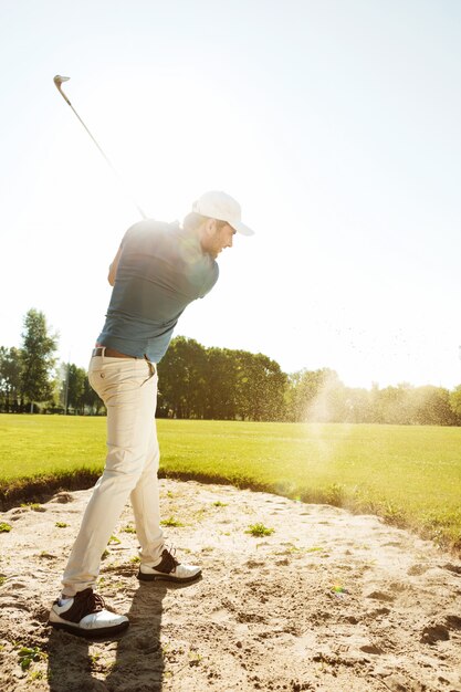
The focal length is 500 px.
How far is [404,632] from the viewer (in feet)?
10.4

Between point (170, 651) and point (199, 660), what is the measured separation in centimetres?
19

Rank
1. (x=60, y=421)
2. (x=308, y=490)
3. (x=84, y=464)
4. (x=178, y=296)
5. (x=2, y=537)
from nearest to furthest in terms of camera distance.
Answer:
(x=178, y=296)
(x=2, y=537)
(x=308, y=490)
(x=84, y=464)
(x=60, y=421)

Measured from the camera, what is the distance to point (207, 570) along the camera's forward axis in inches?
169

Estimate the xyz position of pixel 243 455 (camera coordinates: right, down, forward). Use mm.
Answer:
(330, 2740, 12398)

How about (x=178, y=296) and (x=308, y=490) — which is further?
(x=308, y=490)

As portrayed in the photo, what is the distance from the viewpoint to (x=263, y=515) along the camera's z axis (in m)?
6.48

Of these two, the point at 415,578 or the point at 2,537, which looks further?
the point at 2,537

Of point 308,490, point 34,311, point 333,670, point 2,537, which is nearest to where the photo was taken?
point 333,670

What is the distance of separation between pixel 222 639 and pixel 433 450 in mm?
15755

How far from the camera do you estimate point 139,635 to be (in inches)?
120

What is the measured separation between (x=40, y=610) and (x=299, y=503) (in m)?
4.67

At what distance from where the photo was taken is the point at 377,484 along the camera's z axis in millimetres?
8250

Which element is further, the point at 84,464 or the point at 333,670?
the point at 84,464

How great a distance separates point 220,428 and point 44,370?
48.3 m

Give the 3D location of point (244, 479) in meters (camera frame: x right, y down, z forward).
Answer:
(0.26, 2.37, 8.88)

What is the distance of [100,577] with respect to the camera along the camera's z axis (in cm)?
403

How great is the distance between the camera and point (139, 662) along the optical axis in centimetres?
276

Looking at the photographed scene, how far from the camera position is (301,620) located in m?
3.32

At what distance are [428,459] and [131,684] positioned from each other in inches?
506

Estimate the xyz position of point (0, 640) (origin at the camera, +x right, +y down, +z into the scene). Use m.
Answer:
(-1.32, 1.69, 2.85)

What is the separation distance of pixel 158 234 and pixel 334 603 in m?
2.90

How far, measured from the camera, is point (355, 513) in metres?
6.86
